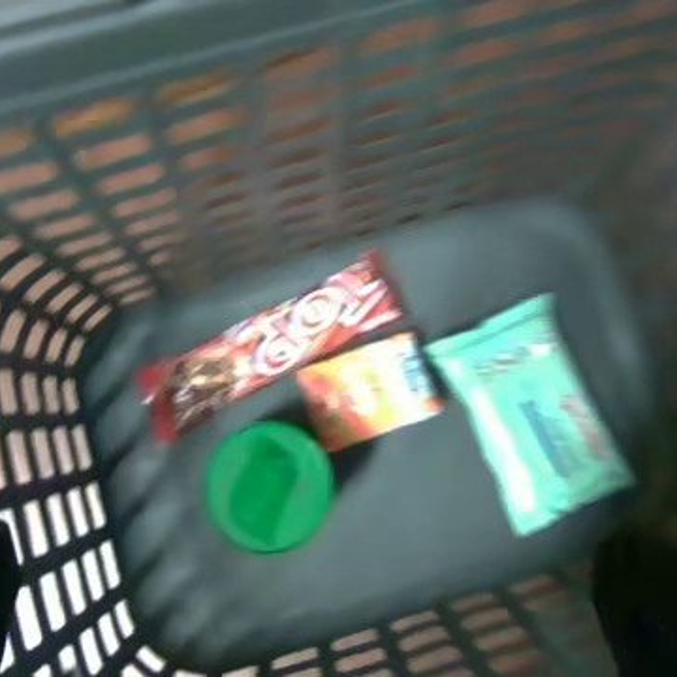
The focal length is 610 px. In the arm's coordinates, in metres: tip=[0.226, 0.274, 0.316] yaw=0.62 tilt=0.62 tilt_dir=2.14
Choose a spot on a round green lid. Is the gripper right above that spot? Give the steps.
Round green lid: at (267, 484)
Going straight down, the gripper lands at: (283, 477)
Gap right in the picture ≈ -0.007 m
Gap up in the picture ≈ -0.003 m
Picture right, in the arm's axes = (cos(yaw), sin(yaw)) = (cos(0.62), sin(0.62)) = (0.814, 0.581)
Picture up, in the arm's axes = (-sin(yaw), cos(yaw)) = (-0.581, 0.814)
Move = gap right * picture right + gap up * picture up = -0.007 * (0.814, 0.581) + (-0.003) * (-0.581, 0.814) = (-0.004, -0.007) m
New position = tip + move = (0.226, 0.274) + (-0.004, -0.007) = (0.222, 0.267) m
Length of the move = sqrt((-0.004)^2 + (-0.007)^2) = 0.008 m
Lined up (within 0.02 m)? 0.008 < 0.02, so yes
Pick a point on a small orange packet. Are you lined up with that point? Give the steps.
Small orange packet: at (367, 392)
Going straight down, the gripper lands at: (283, 477)
Gap right in the picture ≈ 0.050 m
Gap up in the picture ≈ 0.047 m
Picture right, in the arm's axes = (cos(yaw), sin(yaw)) = (cos(0.62), sin(0.62)) = (0.814, 0.581)
Picture up, in the arm's axes = (-sin(yaw), cos(yaw)) = (-0.581, 0.814)
Move = gap right * picture right + gap up * picture up = 0.050 * (0.814, 0.581) + 0.047 * (-0.581, 0.814) = (0.013, 0.067) m
New position = tip + move = (0.226, 0.274) + (0.013, 0.067) = (0.239, 0.341) m
Length of the move = sqrt(0.013^2 + 0.067^2) = 0.068 m
Lined up (within 0.02 m)? 0.068 >= 0.02, so no
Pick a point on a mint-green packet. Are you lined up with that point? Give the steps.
Mint-green packet: at (535, 414)
Going straight down, the gripper lands at: (283, 477)
Gap right in the picture ≈ 0.152 m
Gap up in the picture ≈ 0.034 m
Picture right, in the arm's axes = (cos(yaw), sin(yaw)) = (cos(0.62), sin(0.62)) = (0.814, 0.581)
Picture up, in the arm's axes = (-sin(yaw), cos(yaw)) = (-0.581, 0.814)
Move = gap right * picture right + gap up * picture up = 0.152 * (0.814, 0.581) + 0.034 * (-0.581, 0.814) = (0.104, 0.116) m
New position = tip + move = (0.226, 0.274) + (0.104, 0.116) = (0.330, 0.390) m
Length of the move = sqrt(0.104^2 + 0.116^2) = 0.156 m
Lined up (within 0.02 m)? 0.156 >= 0.02, so no
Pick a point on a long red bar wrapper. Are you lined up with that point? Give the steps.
Long red bar wrapper: at (267, 346)
Going straight down, the gripper lands at: (283, 477)
Gap right in the picture ≈ -0.010 m
Gap up in the picture ≈ 0.076 m
Picture right, in the arm's axes = (cos(yaw), sin(yaw)) = (cos(0.62), sin(0.62)) = (0.814, 0.581)
Picture up, in the arm's axes = (-sin(yaw), cos(yaw)) = (-0.581, 0.814)
Move = gap right * picture right + gap up * picture up = -0.010 * (0.814, 0.581) + 0.076 * (-0.581, 0.814) = (-0.052, 0.056) m
New position = tip + move = (0.226, 0.274) + (-0.052, 0.056) = (0.174, 0.330) m
Length of the move = sqrt((-0.052)^2 + 0.056^2) = 0.076 m
Lined up (within 0.02 m)? 0.076 >= 0.02, so no
